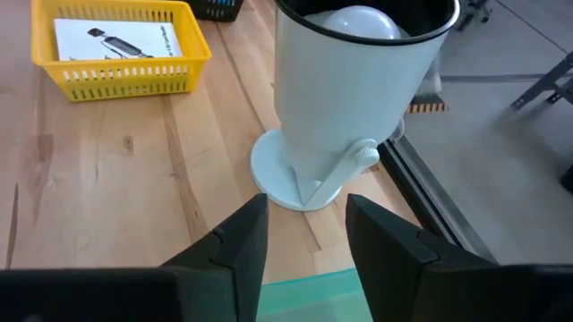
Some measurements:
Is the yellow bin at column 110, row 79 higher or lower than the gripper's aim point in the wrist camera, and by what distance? 3.0 cm up.
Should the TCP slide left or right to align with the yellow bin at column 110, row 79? Easy: left.
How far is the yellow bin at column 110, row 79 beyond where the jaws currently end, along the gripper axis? Around 19.6 cm forward.
